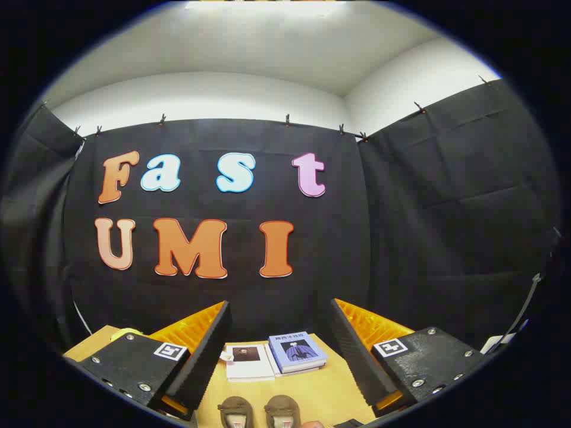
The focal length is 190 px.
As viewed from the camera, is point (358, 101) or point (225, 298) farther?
point (358, 101)

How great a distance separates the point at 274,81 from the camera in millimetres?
1556

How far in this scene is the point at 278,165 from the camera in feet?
3.239

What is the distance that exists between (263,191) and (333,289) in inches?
26.51

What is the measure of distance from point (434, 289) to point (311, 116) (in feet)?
5.629

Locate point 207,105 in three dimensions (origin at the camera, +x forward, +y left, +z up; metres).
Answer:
(1.275, 0.625, 1.033)

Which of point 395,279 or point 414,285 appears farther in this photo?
point 395,279

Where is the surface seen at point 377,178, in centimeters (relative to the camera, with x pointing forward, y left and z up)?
(110.1, -57.0, 25.6)

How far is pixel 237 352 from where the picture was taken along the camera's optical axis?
55.2cm

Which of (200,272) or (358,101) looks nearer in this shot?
(200,272)

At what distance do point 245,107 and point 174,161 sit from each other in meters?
0.910

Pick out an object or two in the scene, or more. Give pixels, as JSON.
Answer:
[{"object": "table", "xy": [322, 395]}]

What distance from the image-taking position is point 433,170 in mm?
781

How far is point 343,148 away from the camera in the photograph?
1.157 meters

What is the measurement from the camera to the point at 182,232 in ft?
2.585

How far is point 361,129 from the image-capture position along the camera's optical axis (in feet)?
5.069

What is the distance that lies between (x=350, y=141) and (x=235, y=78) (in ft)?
4.474

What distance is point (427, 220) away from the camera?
788 millimetres
